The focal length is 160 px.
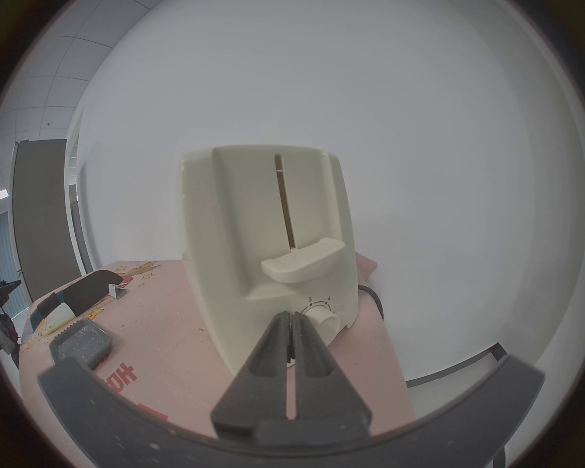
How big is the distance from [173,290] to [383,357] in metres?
0.346

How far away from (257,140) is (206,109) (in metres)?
0.205

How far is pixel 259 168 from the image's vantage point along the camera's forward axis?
3.29 inches

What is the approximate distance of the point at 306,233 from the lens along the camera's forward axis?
0.337 feet

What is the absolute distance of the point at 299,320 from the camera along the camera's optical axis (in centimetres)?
8.1

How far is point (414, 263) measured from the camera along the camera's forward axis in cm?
32.7

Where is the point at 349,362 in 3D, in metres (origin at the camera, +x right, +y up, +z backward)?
(0.046, -0.103, -0.101)

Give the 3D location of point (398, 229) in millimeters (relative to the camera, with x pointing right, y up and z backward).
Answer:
(246, 10, -322)

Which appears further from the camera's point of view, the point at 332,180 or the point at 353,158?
the point at 353,158

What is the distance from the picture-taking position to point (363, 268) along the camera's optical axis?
0.347 meters

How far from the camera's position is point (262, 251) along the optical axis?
87 mm

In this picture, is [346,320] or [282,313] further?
[346,320]

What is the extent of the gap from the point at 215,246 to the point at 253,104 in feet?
1.366

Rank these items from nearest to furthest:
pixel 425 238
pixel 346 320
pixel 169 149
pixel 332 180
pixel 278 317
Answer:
pixel 278 317 < pixel 332 180 < pixel 346 320 < pixel 425 238 < pixel 169 149

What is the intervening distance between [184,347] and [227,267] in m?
0.143

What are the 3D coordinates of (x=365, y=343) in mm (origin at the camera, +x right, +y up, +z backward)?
(66, -97, -116)

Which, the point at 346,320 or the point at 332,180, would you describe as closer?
the point at 332,180

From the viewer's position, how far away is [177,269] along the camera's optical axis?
14.97 inches

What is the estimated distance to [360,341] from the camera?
0.119 metres

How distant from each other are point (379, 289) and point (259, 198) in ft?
1.311

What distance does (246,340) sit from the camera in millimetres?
83

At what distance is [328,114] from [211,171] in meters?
0.349

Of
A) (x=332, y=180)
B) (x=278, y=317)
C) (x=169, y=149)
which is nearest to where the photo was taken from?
(x=278, y=317)
